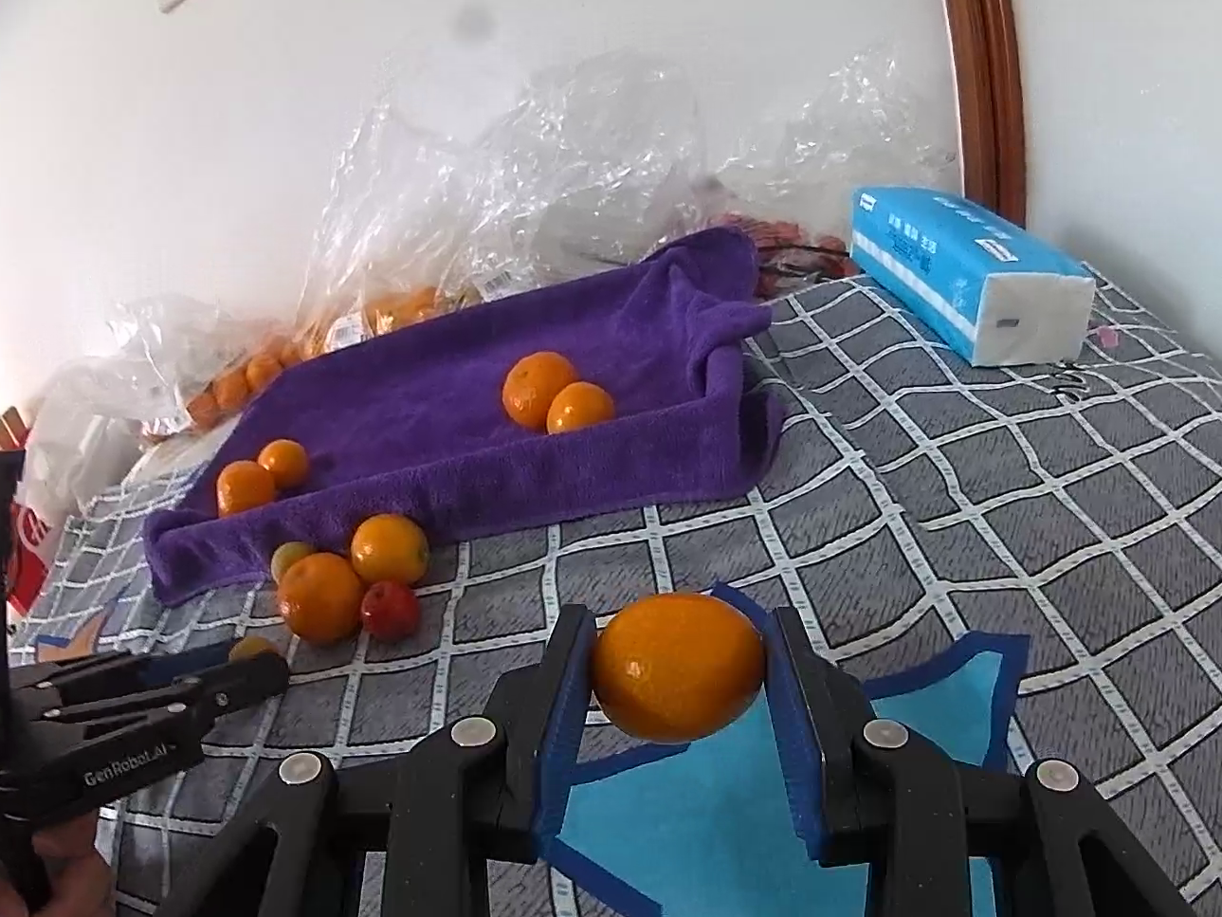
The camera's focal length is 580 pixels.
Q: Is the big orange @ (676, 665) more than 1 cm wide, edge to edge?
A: yes
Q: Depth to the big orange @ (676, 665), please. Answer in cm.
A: 9.8 cm
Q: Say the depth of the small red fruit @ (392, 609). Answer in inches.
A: 7.9 in
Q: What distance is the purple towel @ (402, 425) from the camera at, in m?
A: 0.335 m
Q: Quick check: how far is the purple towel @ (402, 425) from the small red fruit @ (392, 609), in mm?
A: 169 mm
